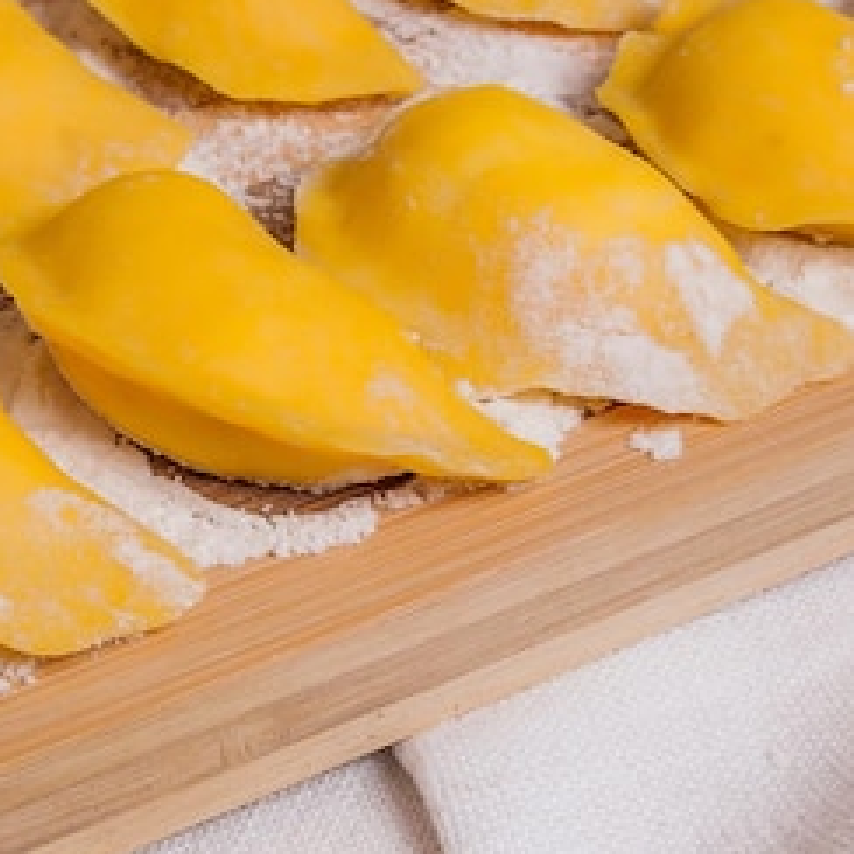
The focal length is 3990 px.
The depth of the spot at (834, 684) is 55.2 cm.
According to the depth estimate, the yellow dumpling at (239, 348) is 54.2 cm from the camera.
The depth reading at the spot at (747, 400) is 56.2 cm.
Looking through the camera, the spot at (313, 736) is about 52.7 cm away.
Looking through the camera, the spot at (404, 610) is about 53.1 cm away.
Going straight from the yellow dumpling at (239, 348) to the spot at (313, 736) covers 5.5 cm.
